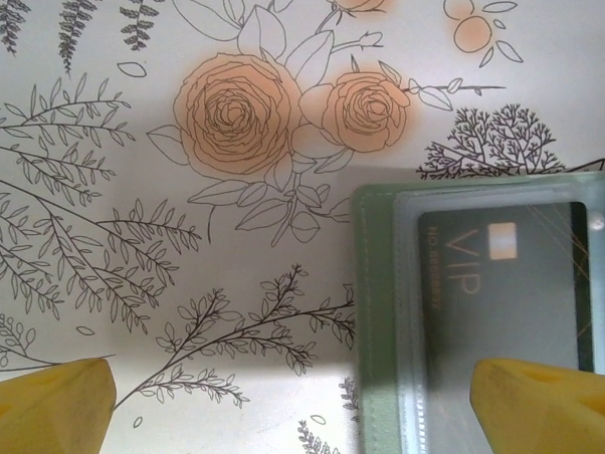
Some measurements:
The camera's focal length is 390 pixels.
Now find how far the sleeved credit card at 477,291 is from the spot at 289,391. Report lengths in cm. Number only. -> 6.7
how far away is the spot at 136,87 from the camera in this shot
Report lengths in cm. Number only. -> 12.4
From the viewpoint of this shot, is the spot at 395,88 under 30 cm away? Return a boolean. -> True
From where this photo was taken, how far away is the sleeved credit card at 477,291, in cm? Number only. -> 11.9
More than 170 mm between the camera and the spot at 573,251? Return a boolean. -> False
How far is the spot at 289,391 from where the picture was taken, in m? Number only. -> 0.126
